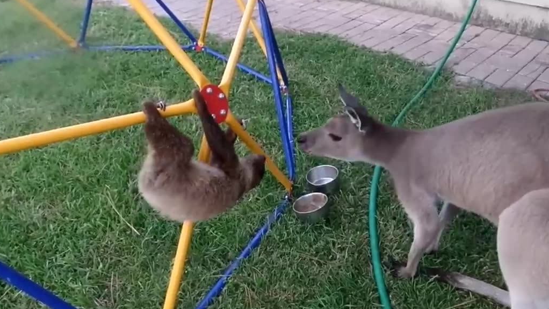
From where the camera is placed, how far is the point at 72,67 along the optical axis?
2193 mm

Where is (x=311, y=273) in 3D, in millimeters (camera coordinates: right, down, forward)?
(209, 671, 2873)

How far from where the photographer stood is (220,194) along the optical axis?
7.68ft

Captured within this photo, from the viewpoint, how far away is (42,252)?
10.2 ft

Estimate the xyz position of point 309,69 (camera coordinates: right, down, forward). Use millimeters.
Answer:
(344, -846, 5031)

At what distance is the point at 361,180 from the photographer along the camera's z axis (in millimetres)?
3545

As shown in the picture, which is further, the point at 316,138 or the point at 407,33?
the point at 407,33

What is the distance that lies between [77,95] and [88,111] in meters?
1.54

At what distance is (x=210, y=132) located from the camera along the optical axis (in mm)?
2290

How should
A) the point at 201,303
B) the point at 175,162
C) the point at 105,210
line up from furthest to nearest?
the point at 105,210 → the point at 201,303 → the point at 175,162

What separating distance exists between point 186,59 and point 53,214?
166cm

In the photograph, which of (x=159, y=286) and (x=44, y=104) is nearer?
(x=44, y=104)

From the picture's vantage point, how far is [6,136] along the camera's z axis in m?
3.27

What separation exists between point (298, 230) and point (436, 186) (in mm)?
936

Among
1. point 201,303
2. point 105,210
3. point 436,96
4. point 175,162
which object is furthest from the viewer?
point 436,96

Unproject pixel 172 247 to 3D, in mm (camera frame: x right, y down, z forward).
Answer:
(-622, 566, 3127)

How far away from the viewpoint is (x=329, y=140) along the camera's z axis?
118 inches

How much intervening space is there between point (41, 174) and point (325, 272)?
7.09ft

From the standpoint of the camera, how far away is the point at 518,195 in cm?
215

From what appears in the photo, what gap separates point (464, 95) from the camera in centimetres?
440

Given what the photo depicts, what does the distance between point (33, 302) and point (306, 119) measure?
93.0 inches

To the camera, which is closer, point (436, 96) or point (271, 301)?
point (271, 301)

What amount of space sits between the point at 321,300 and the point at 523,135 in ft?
4.29
